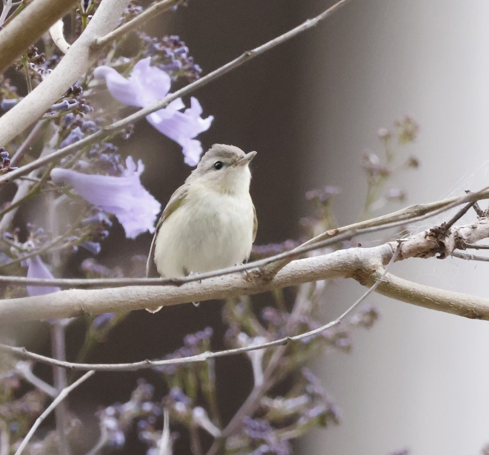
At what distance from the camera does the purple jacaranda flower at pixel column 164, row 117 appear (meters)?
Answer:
That's 0.344m.
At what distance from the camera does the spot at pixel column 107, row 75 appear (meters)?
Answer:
That's 0.343m.
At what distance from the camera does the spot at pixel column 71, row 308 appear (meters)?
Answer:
That's 0.306m.
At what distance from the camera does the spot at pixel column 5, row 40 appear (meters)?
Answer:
That's 0.250m.
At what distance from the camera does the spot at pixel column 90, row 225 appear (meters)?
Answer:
That's 0.364m.
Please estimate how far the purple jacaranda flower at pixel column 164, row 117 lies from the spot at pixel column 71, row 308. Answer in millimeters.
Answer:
Roughly 89mm.
